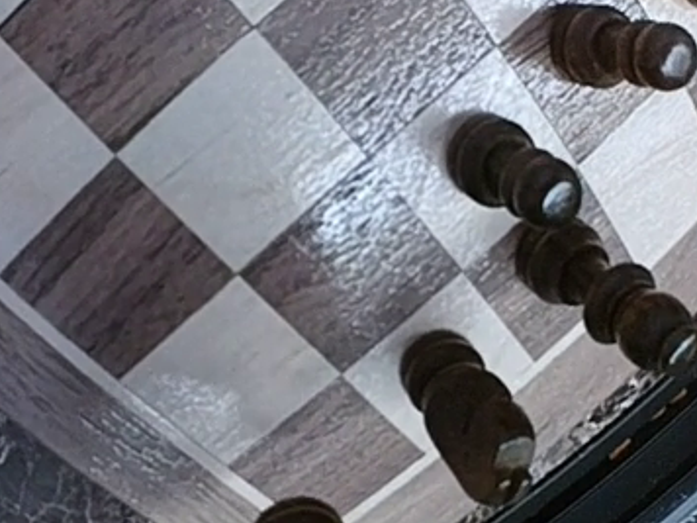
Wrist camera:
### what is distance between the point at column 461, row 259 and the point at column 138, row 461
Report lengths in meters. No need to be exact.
approx. 0.07 m

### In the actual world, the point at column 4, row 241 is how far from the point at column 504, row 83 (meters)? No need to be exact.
approx. 0.09 m

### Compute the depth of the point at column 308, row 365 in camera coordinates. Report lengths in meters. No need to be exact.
approx. 0.13 m

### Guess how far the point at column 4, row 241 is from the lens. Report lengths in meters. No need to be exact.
approx. 0.10 m

